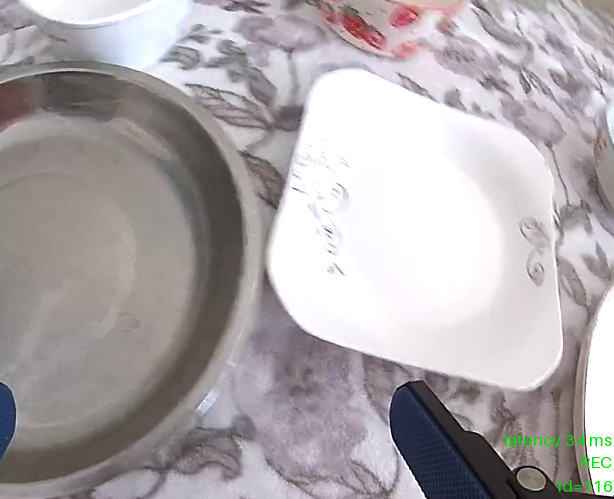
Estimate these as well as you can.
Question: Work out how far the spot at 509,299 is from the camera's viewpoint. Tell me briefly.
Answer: That's 9.3 inches.

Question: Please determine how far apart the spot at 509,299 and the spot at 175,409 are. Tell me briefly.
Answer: Approximately 7.4 inches.

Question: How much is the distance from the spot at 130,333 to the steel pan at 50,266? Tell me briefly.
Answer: I get 2.2 inches.

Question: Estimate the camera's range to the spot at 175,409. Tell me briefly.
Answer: Around 6.2 inches.

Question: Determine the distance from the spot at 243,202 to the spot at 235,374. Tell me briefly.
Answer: Roughly 3.1 inches.

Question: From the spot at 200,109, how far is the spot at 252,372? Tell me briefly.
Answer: Just about 5.2 inches.

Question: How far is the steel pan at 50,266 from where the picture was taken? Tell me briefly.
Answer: Looks like 7.8 inches.

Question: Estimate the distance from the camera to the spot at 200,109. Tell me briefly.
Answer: Depth: 8.5 inches.

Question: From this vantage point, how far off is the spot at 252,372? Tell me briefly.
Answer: About 7.8 inches.

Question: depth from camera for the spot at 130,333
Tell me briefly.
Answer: I'd estimate 7.6 inches.

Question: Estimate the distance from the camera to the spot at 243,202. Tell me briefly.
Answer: The camera is 7.7 inches from the spot at 243,202.

